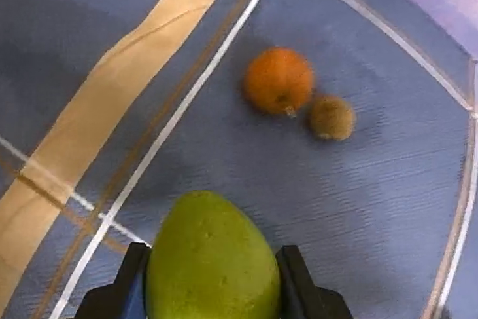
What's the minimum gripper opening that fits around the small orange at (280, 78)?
about 35 millimetres
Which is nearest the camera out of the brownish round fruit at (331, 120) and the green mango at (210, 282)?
the green mango
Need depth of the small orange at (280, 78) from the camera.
about 192 millimetres
